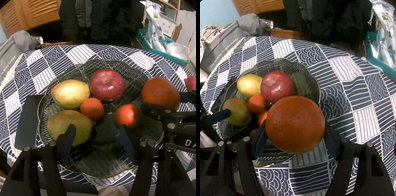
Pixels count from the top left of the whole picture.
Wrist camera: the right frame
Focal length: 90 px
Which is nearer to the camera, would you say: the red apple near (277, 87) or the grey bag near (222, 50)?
The red apple
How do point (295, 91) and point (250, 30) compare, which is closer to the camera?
Point (295, 91)
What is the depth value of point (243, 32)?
About 15.0 inches
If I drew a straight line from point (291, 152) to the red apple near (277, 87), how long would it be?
About 4.6 inches
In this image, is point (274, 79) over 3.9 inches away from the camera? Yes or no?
Yes
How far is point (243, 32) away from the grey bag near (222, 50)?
About 6.5 inches
